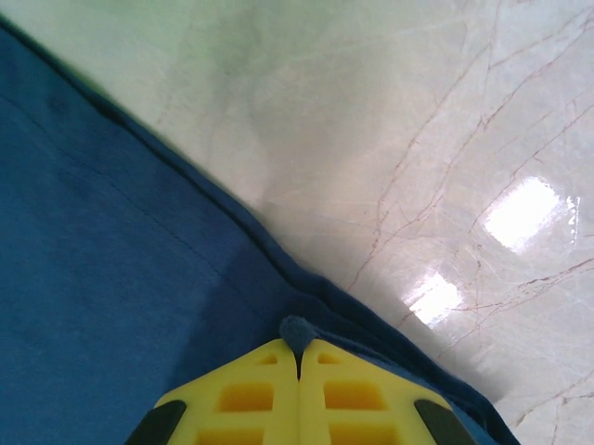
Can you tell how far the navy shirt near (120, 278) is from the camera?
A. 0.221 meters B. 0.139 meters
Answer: B
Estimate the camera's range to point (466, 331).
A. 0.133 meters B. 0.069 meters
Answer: A
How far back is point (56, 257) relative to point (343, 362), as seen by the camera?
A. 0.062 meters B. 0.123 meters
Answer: A
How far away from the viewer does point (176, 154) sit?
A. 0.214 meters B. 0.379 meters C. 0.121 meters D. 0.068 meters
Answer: C
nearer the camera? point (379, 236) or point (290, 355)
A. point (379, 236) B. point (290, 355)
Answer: B
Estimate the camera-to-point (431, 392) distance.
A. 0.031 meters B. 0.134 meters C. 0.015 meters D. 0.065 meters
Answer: D
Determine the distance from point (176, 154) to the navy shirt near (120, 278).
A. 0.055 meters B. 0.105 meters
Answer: A
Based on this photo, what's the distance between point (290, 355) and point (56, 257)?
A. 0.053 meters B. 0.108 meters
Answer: B
